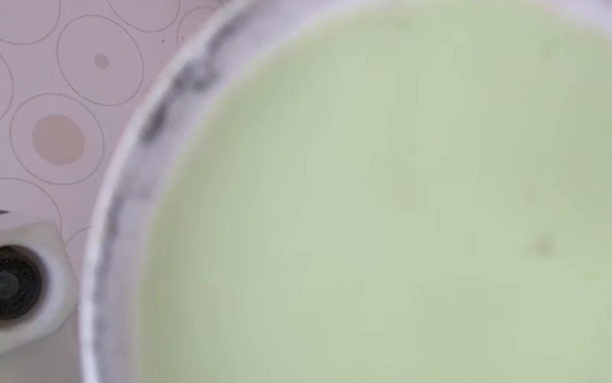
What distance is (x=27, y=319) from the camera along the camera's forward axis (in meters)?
0.156

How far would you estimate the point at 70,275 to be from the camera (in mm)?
166

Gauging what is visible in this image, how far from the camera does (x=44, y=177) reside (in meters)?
0.703

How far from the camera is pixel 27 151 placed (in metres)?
0.695

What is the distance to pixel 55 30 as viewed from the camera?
0.718 meters

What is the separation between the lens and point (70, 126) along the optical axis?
2.372 ft

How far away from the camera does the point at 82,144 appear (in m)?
0.731

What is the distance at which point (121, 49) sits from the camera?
76.3cm

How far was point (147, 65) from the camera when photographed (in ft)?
2.568
